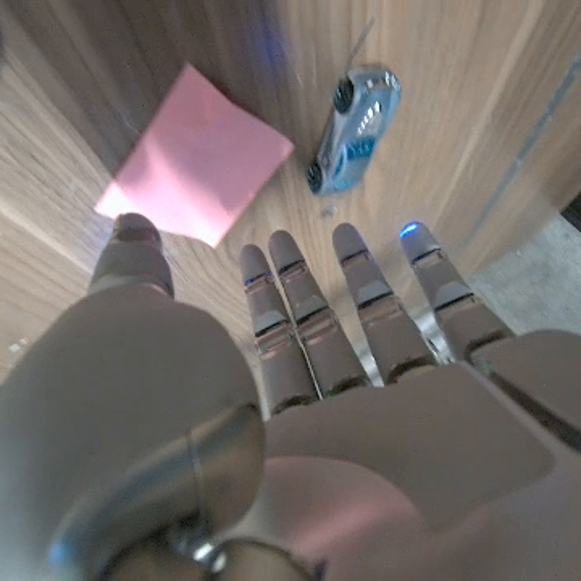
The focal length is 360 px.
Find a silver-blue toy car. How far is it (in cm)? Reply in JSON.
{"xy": [349, 125], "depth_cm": 18.4}
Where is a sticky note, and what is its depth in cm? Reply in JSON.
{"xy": [196, 162], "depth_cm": 17.5}
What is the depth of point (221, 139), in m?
0.172
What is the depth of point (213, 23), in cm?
13.0
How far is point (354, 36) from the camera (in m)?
0.162
